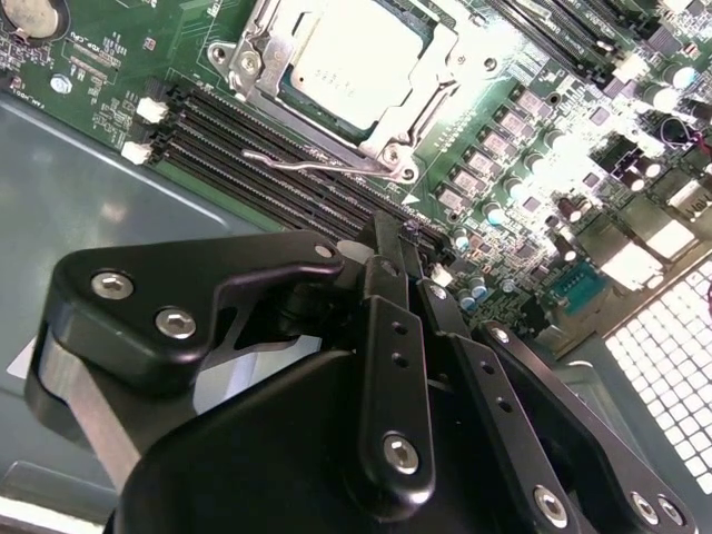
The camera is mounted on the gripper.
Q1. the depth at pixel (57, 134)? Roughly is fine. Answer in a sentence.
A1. The distance between the lens and pixel (57, 134) is 19 centimetres.

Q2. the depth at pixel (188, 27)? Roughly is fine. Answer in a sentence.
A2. The distance between the lens and pixel (188, 27) is 17 centimetres.

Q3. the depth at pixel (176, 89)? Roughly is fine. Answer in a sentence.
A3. The distance between the lens and pixel (176, 89) is 17 centimetres.

